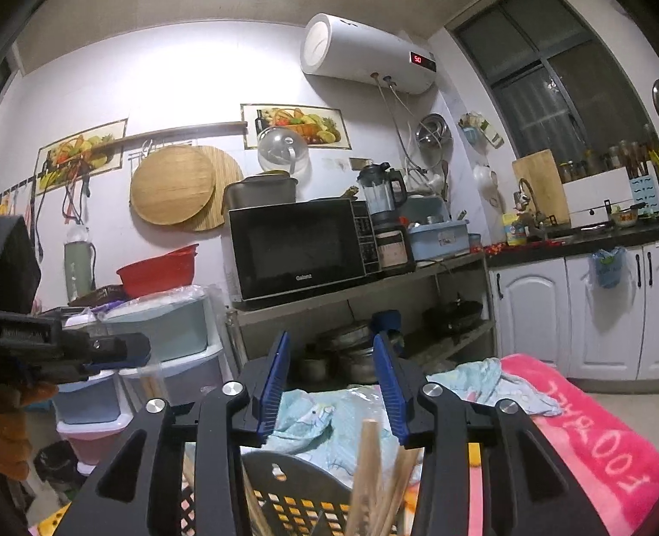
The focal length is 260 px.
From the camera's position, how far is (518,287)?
3.375ft

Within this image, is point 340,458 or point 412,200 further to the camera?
point 412,200

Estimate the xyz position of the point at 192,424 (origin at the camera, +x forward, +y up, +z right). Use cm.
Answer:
(6.1, -4.7, -4.2)

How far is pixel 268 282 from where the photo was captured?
0.72 meters

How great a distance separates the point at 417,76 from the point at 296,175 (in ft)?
3.66

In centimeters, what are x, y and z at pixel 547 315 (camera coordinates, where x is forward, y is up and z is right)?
(89.6, -21.3, 101.2)

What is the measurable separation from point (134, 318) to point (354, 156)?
1296 millimetres

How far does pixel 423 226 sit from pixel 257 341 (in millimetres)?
847

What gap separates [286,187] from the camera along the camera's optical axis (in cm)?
79.5

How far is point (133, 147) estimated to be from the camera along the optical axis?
861 millimetres

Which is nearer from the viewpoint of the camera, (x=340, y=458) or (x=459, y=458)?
(x=459, y=458)

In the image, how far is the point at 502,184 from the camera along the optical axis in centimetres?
147.9

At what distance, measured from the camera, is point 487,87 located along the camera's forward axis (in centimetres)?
136.6

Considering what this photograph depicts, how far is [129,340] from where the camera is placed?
5.26 inches

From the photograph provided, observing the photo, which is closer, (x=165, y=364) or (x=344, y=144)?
(x=165, y=364)

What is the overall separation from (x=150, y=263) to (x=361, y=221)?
0.67 m

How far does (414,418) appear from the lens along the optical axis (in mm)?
68
